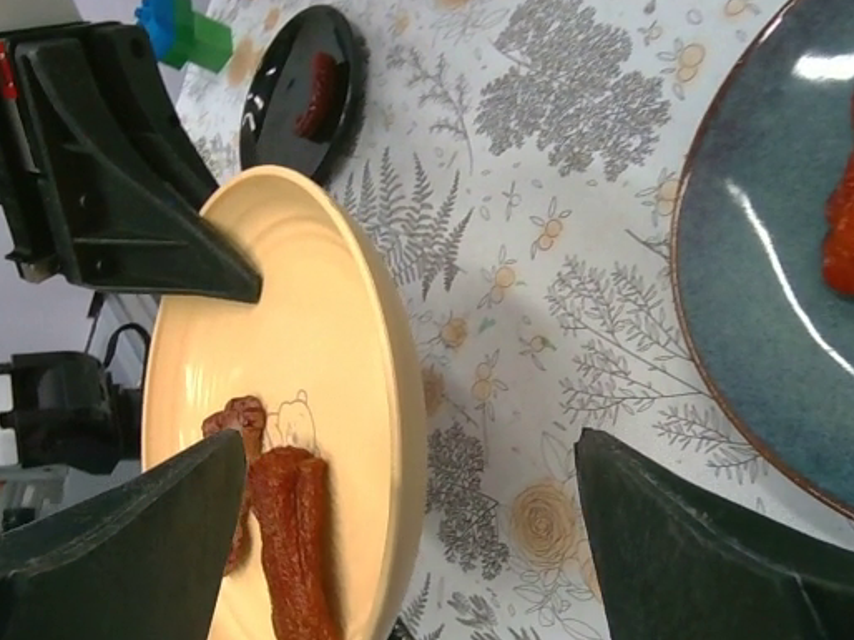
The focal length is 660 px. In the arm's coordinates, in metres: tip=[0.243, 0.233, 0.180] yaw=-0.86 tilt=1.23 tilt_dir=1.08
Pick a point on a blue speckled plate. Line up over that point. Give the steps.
Blue speckled plate: at (831, 383)
Going straight down, the gripper lands at: (705, 463)
Error right in the picture ≈ 0.051 m
Error up in the picture ≈ 0.024 m
Picture right, in the arm's axes = (cos(yaw), sin(yaw)) = (cos(-0.86), sin(-0.86)) = (0.652, -0.758)
Picture up, in the arm's axes = (-sin(yaw), cos(yaw)) = (0.758, 0.652)
Move = error right · picture right + error up · picture up = 0.051 · (0.652, -0.758) + 0.024 · (0.758, 0.652) = (0.051, -0.023) m
New position = tip + move = (0.243, 0.233) + (0.051, -0.023) = (0.294, 0.210) m
Length of the move = √(0.051² + (-0.023)²) = 0.056 m
Lined up to begin with (within 0.02 m)? 0.056 ≥ 0.02, so no
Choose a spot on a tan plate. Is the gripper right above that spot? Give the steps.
Tan plate: at (324, 349)
Going straight down, the gripper lands at: (705, 463)
Error right in the picture ≈ -0.082 m
Error up in the picture ≈ 0.039 m
Picture right, in the arm's axes = (cos(yaw), sin(yaw)) = (cos(-0.86), sin(-0.86)) = (0.652, -0.758)
Picture up, in the arm's axes = (-sin(yaw), cos(yaw)) = (0.758, 0.652)
Move = error right · picture right + error up · picture up = -0.082 · (0.652, -0.758) + 0.039 · (0.758, 0.652) = (-0.024, 0.088) m
New position = tip + move = (0.243, 0.233) + (-0.024, 0.088) = (0.219, 0.321) m
Length of the move = √((-0.024)² + 0.088²) = 0.091 m
Lined up (within 0.02 m)? 0.091 ≥ 0.02, so no
